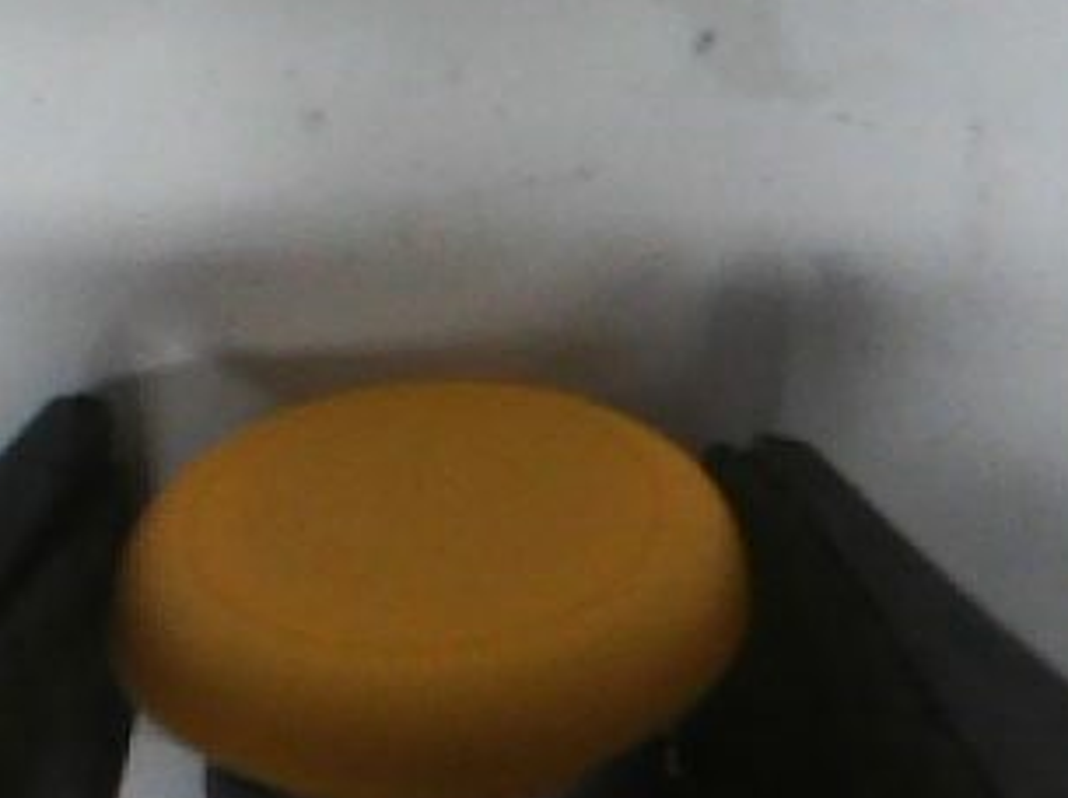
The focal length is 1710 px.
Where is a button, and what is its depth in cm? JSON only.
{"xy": [418, 603], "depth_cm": 9.4}
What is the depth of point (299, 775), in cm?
9.0
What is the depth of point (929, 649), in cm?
8.9
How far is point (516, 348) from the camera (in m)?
0.120
